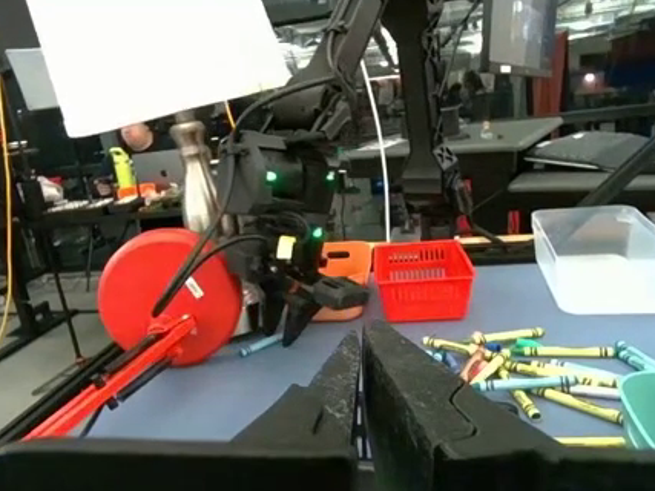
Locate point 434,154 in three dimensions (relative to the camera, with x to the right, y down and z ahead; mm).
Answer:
(146, -125, 693)

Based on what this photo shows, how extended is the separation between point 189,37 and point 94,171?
2.120 meters

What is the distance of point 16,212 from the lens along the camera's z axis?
2080 mm

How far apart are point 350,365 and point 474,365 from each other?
0.401 metres

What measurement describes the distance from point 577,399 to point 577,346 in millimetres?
107

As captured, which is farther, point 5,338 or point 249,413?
point 5,338

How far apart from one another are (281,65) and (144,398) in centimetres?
37.1

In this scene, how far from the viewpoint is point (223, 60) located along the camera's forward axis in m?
0.509

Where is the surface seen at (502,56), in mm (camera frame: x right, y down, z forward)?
(381, -415, 1117)

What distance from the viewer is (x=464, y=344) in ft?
1.670

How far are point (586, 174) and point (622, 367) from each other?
0.683 metres

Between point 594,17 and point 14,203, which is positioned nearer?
point 14,203

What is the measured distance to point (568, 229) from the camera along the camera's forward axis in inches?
27.54

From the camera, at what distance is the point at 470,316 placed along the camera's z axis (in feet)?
1.893

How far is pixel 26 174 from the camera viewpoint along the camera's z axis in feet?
6.727

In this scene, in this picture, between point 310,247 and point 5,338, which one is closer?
point 310,247

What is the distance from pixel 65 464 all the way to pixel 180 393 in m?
0.476

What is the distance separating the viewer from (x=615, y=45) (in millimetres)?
3028

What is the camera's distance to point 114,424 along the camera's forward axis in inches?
17.11

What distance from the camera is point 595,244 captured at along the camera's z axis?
695 mm

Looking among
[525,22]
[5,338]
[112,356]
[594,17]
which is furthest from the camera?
[594,17]

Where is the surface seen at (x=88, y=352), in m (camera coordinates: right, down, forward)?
(-1.244, 0.553, 2.493)

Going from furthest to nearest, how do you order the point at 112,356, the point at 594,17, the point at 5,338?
the point at 594,17 → the point at 5,338 → the point at 112,356
